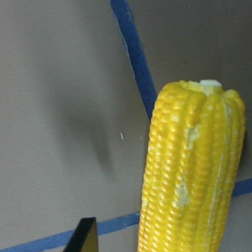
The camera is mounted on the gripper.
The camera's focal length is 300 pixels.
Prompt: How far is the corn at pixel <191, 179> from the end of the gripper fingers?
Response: 2.9 centimetres

